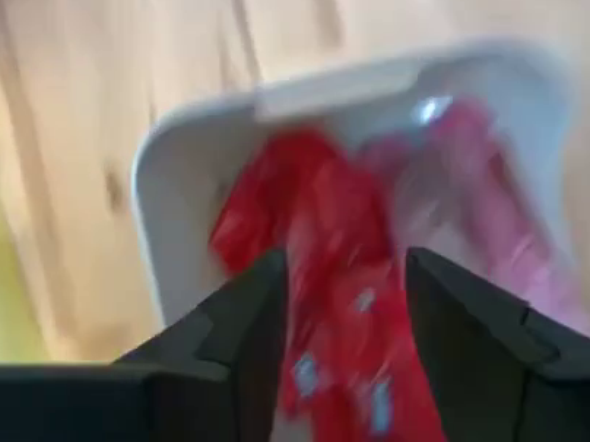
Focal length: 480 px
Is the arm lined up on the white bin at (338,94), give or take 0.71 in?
No
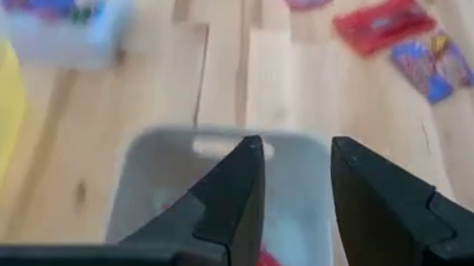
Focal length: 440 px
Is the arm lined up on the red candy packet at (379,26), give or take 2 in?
No
